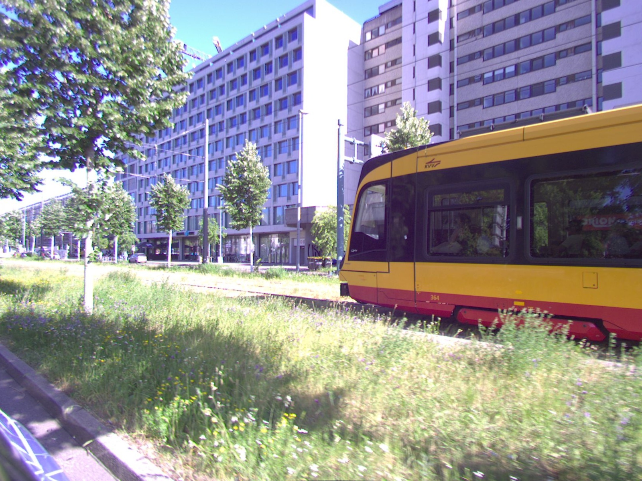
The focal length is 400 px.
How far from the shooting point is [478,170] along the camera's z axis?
642 centimetres

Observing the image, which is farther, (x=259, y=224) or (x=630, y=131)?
(x=259, y=224)

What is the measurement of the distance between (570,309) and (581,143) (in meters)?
2.27

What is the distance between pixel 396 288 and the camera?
7391mm

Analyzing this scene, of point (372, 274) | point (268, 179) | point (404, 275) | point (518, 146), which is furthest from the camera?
point (268, 179)

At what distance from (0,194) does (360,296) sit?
46.5 ft

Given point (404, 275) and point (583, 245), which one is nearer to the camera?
point (583, 245)

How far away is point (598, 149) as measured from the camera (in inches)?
207

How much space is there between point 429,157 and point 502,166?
4.20 feet

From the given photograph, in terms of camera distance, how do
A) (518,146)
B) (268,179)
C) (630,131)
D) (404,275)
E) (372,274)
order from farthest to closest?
(268,179)
(372,274)
(404,275)
(518,146)
(630,131)

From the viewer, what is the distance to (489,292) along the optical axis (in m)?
6.18

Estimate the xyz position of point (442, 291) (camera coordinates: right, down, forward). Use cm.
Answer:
(208, 84, 673)

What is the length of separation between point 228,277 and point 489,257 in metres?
16.9

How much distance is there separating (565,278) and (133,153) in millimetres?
8170

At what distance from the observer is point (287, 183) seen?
171 ft

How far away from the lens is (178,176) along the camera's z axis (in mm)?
71769

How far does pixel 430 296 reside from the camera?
22.6ft

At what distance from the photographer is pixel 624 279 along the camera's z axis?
500 cm

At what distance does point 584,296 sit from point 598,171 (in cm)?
167

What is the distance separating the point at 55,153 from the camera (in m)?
8.39

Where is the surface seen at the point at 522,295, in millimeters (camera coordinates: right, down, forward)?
(3011, 796, 5838)

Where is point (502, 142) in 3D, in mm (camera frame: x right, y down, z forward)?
(2871, -1501, 6195)

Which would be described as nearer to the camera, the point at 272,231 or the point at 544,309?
the point at 544,309
